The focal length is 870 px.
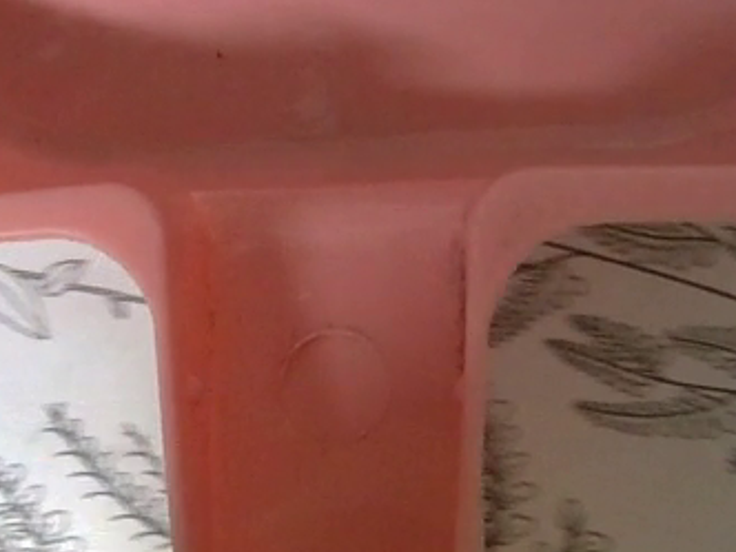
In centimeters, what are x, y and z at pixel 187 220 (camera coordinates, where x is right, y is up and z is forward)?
(-1.4, 0.4, 6.6)

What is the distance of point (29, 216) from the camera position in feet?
0.218

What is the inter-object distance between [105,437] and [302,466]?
0.046 meters

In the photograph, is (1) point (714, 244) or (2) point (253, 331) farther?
(1) point (714, 244)

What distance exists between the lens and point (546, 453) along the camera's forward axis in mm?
100

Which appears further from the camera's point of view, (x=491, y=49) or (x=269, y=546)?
(x=491, y=49)

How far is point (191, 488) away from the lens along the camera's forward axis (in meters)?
0.067

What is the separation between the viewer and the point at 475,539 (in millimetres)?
69

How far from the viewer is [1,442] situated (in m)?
0.107

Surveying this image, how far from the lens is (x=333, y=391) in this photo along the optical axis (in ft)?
0.224

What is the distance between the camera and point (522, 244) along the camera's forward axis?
0.066m

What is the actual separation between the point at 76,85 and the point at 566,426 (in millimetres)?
68

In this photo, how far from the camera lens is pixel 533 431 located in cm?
10.0

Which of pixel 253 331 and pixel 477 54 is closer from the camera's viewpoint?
pixel 253 331

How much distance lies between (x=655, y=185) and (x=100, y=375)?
70mm

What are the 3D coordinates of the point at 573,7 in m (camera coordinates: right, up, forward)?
(0.022, 0.029, 0.096)

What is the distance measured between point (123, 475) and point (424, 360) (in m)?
0.055

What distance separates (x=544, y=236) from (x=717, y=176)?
1.3 cm

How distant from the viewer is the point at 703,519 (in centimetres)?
9.9

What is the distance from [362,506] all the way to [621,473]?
4.3 cm

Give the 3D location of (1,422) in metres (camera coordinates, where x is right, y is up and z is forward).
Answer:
(-0.046, -0.019, 0.106)
